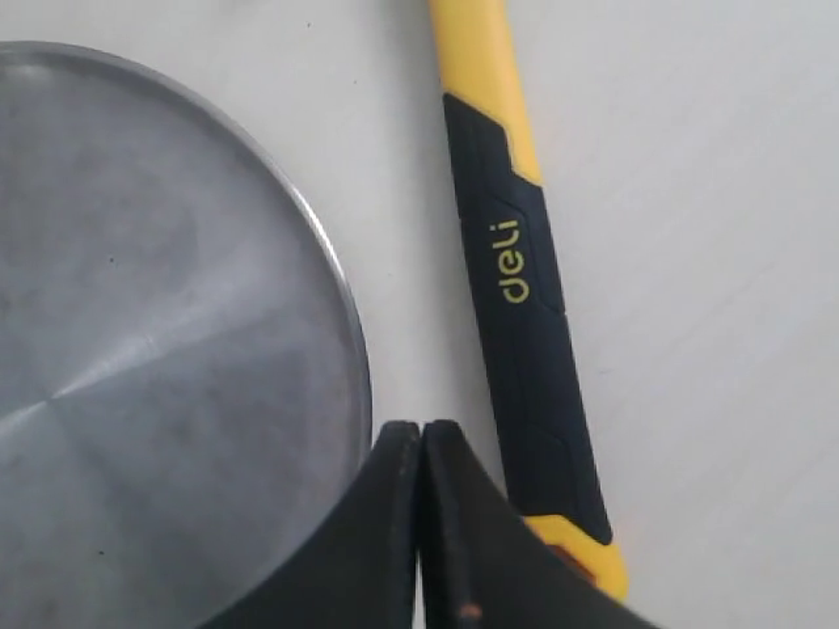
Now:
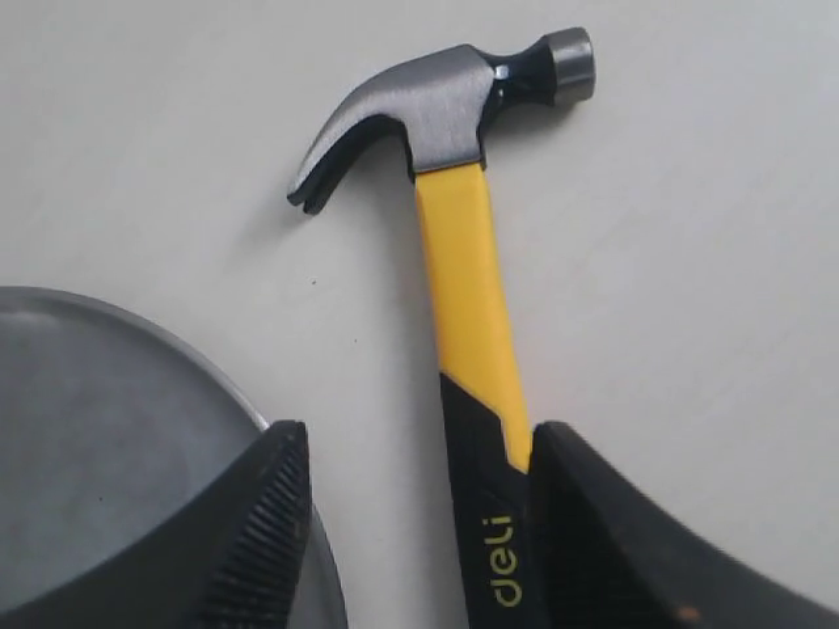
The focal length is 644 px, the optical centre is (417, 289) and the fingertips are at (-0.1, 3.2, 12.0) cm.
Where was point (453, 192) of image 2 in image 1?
out of view
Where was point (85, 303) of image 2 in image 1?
[80, 53]
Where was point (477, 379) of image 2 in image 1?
[480, 92]
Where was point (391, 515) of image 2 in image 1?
[400, 249]
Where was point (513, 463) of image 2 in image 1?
[517, 169]
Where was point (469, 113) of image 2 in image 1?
out of view
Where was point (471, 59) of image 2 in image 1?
out of view
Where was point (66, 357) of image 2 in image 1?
[64, 114]
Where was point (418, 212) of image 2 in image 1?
out of view
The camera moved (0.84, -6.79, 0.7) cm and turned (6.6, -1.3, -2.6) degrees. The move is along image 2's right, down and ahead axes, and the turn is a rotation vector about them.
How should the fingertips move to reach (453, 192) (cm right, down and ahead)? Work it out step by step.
In image 1: out of view, so can't triangulate
Depth by eye ≈ 21.5 cm
Right of the camera = (x - centre x) × depth / focal length = (453 - 417) × 21.5 / 644 = 1.2 cm
Down from the camera = (y - centre y) × depth / focal length = (192 - 289) × 21.5 / 644 = -3.2 cm
Offset = (right, down, depth) - fingertips = (1.2, -3.2, 21.5) - (-0.1, 3.2, 12.0) = (1.3, -6.4, 9.5) cm
Between the fingers? no
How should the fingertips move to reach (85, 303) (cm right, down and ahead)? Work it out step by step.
In image 1: (80, 53)
Lens distortion: small
Corrected for the turn = (80, 53) rotated by (-6.6, 1.3, 2.6) degrees = (119, 122)
Parallax in y = 122 - 303 = -181 px
Pixels from centre = 122 - 289 = -167 px
Depth = (focal length × move down - pixels from centre × move ahead) / parallax = (644 × (-6.79) - (-167) × 0.7) / (-181) = (-4372.76 - (-116.9)) / (-181) = -4255.86 / (-181) = 23.5 cm
Right of the camera = (x - centre x) × depth / focal length = (85 - 417) × 23.5 / 644 = -12.1 cm
Down from the camera = (y - centre y) × depth / focal length = (303 - 289) × 23.5 / 644 = 0.5 cm
Offset = (right, down, depth) - fingertips = (-12.1, 0.5, 23.5) - (-0.1, 3.2, 12.0) = (-12.0, -2.7, 11.5) cm
Between the fingers? no
